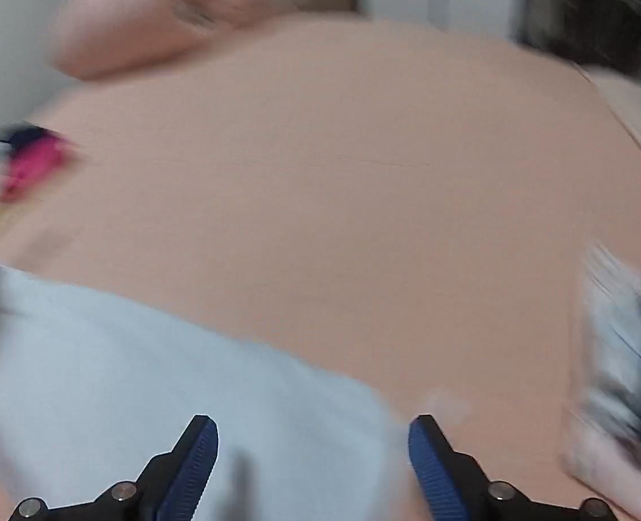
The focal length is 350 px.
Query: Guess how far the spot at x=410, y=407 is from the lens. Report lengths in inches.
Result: 6.2 inches.
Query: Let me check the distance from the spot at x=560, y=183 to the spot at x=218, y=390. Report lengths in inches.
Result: 13.3 inches.
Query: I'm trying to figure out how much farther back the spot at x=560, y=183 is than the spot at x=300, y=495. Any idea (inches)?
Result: 5.8 inches.
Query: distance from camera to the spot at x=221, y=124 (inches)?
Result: 15.1 inches.
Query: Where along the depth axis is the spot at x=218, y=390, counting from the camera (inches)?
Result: 6.7 inches.
